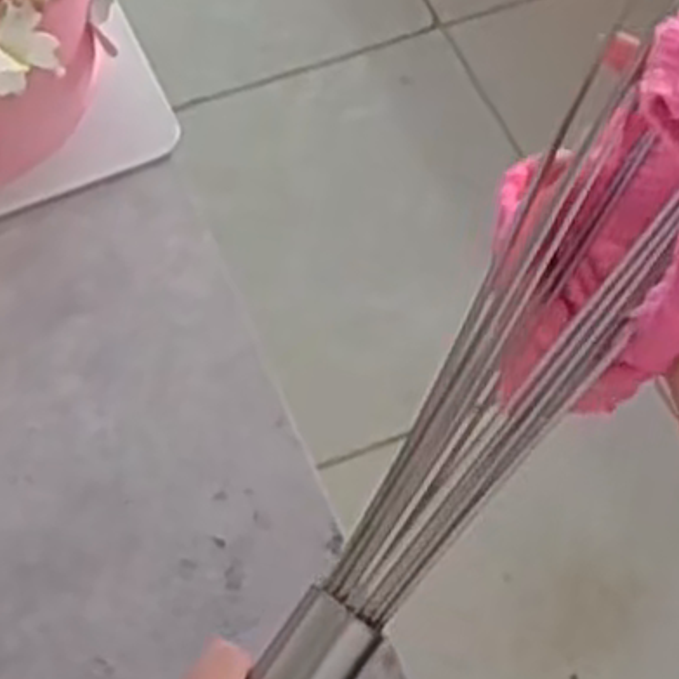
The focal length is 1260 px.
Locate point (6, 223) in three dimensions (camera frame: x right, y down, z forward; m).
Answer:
(-0.162, -0.057, 0.608)

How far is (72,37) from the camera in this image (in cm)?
59.0

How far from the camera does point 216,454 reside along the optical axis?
21.80 inches

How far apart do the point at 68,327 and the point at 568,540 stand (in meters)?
0.567

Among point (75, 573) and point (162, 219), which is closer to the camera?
point (75, 573)

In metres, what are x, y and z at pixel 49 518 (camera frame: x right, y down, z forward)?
(-0.123, 0.076, 0.537)

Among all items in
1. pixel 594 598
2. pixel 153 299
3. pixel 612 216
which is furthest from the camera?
pixel 594 598

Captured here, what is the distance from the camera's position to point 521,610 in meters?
1.021

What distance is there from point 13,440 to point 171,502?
0.076 meters

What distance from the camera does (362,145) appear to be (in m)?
1.188

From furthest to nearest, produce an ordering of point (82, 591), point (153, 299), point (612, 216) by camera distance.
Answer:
1. point (153, 299)
2. point (82, 591)
3. point (612, 216)

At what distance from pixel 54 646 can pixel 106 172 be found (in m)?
0.232

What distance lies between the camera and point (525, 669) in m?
1.007

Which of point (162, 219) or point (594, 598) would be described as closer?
point (162, 219)

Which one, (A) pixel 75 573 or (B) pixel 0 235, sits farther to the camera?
(B) pixel 0 235

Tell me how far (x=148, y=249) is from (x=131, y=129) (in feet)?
0.221

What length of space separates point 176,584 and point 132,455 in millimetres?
60

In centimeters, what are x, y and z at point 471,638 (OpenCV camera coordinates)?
(10.5, 23.7, 102.3)

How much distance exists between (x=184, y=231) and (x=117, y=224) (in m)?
0.034

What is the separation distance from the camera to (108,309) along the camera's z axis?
1.931 feet

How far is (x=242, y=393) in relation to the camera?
56.8 cm

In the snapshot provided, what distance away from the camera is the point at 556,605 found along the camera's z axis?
1.016 metres

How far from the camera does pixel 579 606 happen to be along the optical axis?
1.012 m
